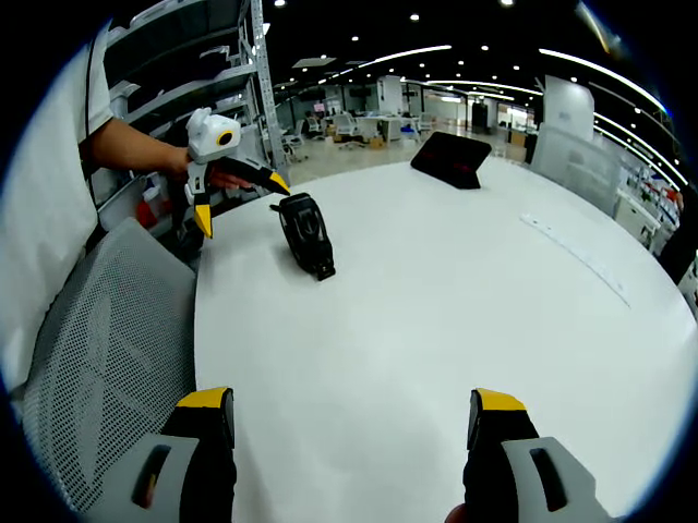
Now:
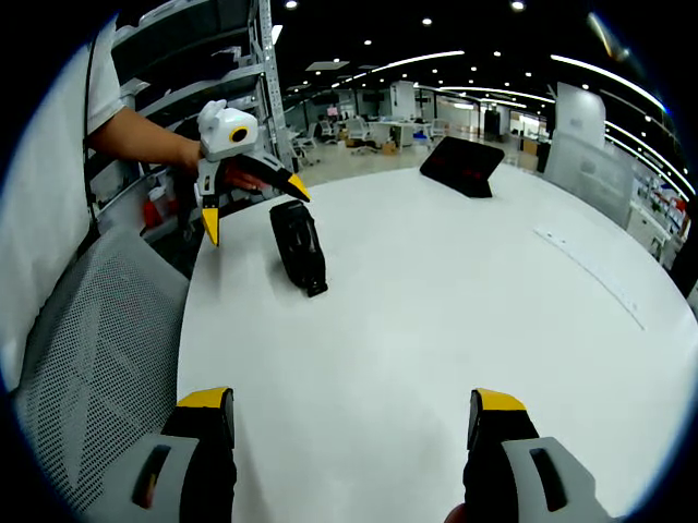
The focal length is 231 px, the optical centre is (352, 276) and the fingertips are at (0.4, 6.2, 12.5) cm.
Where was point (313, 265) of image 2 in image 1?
[321, 252]
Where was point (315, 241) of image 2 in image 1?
[323, 229]
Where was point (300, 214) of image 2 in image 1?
[309, 204]
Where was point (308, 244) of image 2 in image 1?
[317, 232]
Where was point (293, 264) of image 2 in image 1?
[302, 251]
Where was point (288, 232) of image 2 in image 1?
[299, 221]
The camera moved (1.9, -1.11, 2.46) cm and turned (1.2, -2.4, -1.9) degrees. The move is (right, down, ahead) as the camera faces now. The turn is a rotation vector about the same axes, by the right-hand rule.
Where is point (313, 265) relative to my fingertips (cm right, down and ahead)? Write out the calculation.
In image 1: (321, 252)
Lens distortion: small
With the camera's turn undone = (321, 252) rotated by (-1.2, 2.4, 1.9) degrees = (332, 256)
Parallax in x = 332 − 313 = 19 px
Pixels from centre = 332 − 352 = -20 px
Depth = (focal length × move right − pixels from centre × move ahead) / parallax = (231 × 1.9 − (-20) × 2.46) / 19 = (438.9 − (-49.2)) / 19 = 488.1 / 19 = 25.7 cm
Right of the camera = (x − centre x) × depth / focal length = (313 − 352) × 25.7 / 231 = -4.3 cm
Down from the camera = (y − centre y) × depth / focal length = (265 − 276) × 25.7 / 231 = -1.2 cm
From the fingertips = (right, down, depth) − fingertips = (-4.3, -1.2, 25.7) − (0.4, 6.2, 12.5) = (-4.7, -7.4, 13.2) cm
Would closing now pinch that exact spot? no
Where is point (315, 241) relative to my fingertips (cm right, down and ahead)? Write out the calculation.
In image 1: (323, 229)
Lens distortion: small
With the camera's turn undone = (323, 229) rotated by (-1.2, 2.4, 1.9) degrees = (334, 233)
Parallax in x = 334 − 315 = 19 px
Pixels from centre = 334 − 352 = -18 px
Depth = (focal length × move right − pixels from centre × move ahead) / parallax = (231 × 1.9 − (-18) × 2.46) / 19 = (438.9 − (-44.28)) / 19 = 483.18 / 19 = 25.4 cm
Right of the camera = (x − centre x) × depth / focal length = (315 − 352) × 25.4 / 231 = -4.1 cm
Down from the camera = (y − centre y) × depth / focal length = (241 − 276) × 25.4 / 231 = -3.8 cm
From the fingertips = (right, down, depth) − fingertips = (-4.1, -3.8, 25.4) − (0.4, 6.2, 12.5) = (-4.5, -10.0, 12.9) cm
Would closing now pinch that exact spot? no
